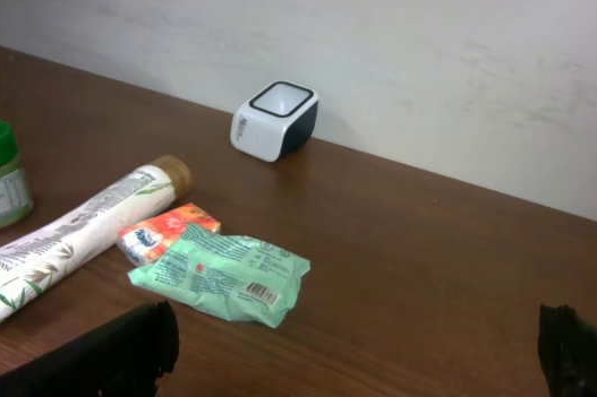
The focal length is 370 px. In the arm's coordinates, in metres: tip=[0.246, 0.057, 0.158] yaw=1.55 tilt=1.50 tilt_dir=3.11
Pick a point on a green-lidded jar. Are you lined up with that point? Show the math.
Green-lidded jar: at (9, 198)
Going straight down, the gripper lands: below the image
Gap right in the image ≈ -0.279 m
Gap up in the image ≈ 0.207 m
Image right, in the arm's axes = (cos(yaw), sin(yaw)) = (cos(1.55), sin(1.55)) = (0.021, 1.000)
Image up, in the arm's axes = (-sin(yaw), cos(yaw)) = (-1.000, 0.021)
Move = gap right × image right + gap up × image up = -0.279 × (0.021, 1.000) + 0.207 × (-1.000, 0.021) = (-0.213, -0.275) m
Goal = tip + move = (0.246, 0.057) + (-0.213, -0.275) = (0.033, -0.218) m
Length of the move = √((-0.213)² + (-0.275)²) = 0.348 m
Lined up (within 0.02 m)? 0.348 ≥ 0.02, so no
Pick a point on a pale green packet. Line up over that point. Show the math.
Pale green packet: at (229, 274)
Going straight down, the gripper lands: below the image
Gap right in the image ≈ -0.072 m
Gap up in the image ≈ 0.156 m
Image right, in the arm's axes = (cos(yaw), sin(yaw)) = (cos(1.55), sin(1.55)) = (0.021, 1.000)
Image up, in the arm's axes = (-sin(yaw), cos(yaw)) = (-1.000, 0.021)
Move = gap right × image right + gap up × image up = -0.072 × (0.021, 1.000) + 0.156 × (-1.000, 0.021) = (-0.158, -0.069) m
Goal = tip + move = (0.246, 0.057) + (-0.158, -0.069) = (0.088, -0.012) m
Length of the move = √((-0.158)² + (-0.069)²) = 0.172 m
Lined up before the move (within 0.02 m)? 0.172 ≥ 0.02, so no
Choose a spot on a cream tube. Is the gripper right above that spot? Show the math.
Cream tube: at (40, 257)
Going straight down, the gripper lands: below the image
Gap right in the image ≈ -0.211 m
Gap up in the image ≈ 0.147 m
Image right, in the arm's axes = (cos(yaw), sin(yaw)) = (cos(1.55), sin(1.55)) = (0.021, 1.000)
Image up, in the arm's axes = (-sin(yaw), cos(yaw)) = (-1.000, 0.021)
Move = gap right × image right + gap up × image up = -0.211 × (0.021, 1.000) + 0.147 × (-1.000, 0.021) = (-0.151, -0.208) m
Goal = tip + move = (0.246, 0.057) + (-0.151, -0.208) = (0.095, -0.151) m
Length of the move = √((-0.151)² + (-0.208)²) = 0.257 m
Lined up (within 0.02 m)? 0.257 ≥ 0.02, so no
